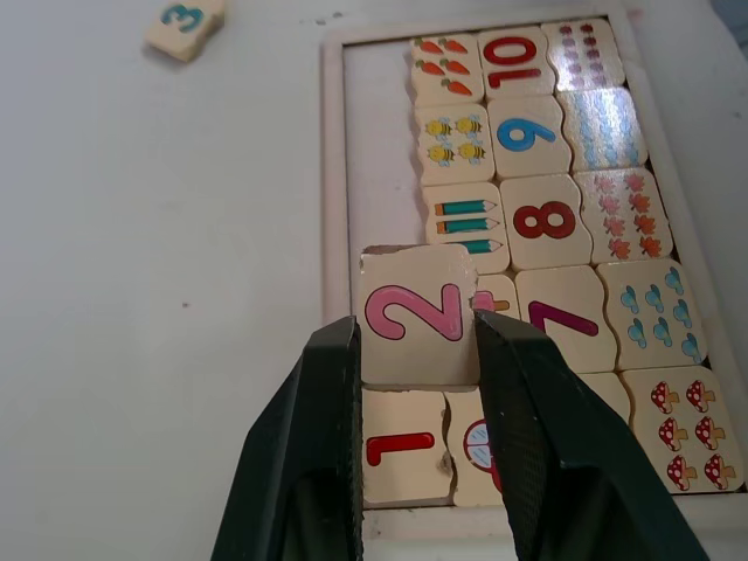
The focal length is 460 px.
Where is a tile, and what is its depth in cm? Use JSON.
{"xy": [652, 316], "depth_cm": 15.0}
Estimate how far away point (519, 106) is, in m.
0.180
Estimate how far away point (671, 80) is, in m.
0.184
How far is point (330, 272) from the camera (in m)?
0.166
